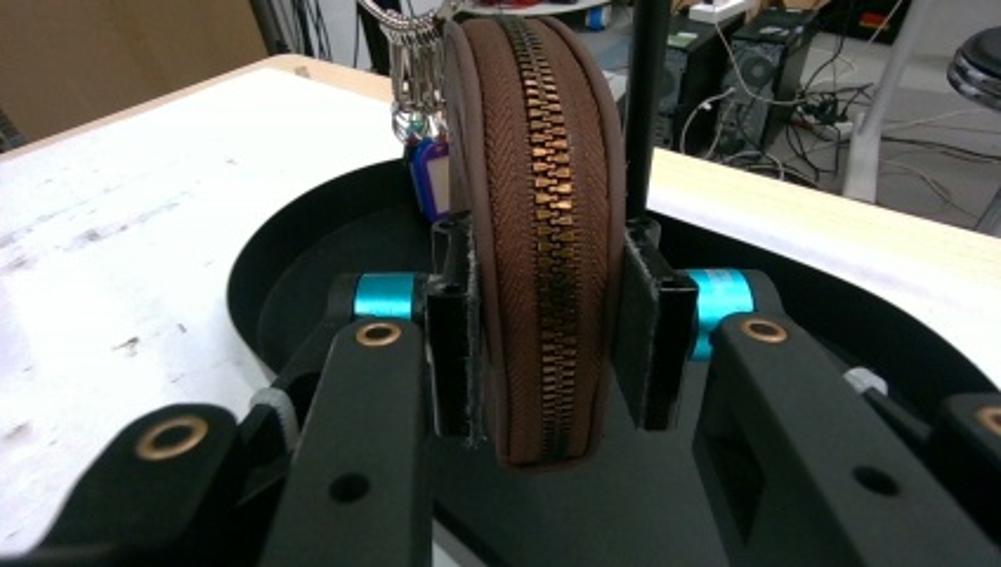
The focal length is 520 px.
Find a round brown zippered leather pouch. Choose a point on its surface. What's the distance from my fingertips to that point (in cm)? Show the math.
Where the fingertips would meet: pixel (540, 312), depth ~ 11.2 cm
Round brown zippered leather pouch: pixel (537, 152), depth ~ 8.9 cm
Ahead = object depth - fingertip depth = 8.9 - 11.2 = -2.3 cm
Right of the fingertips ~ -0.2 cm
Down from the fingertips ~ -2.9 cm
Distance = sqrt(ahead**2 + right**2 + down**2) = sqrt((-2.3)**2 + (-0.2)**2 + (-2.9)**2) = 3.7 cm
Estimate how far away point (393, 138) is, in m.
0.371
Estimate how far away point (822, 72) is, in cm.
183.6
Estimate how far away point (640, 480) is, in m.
0.166
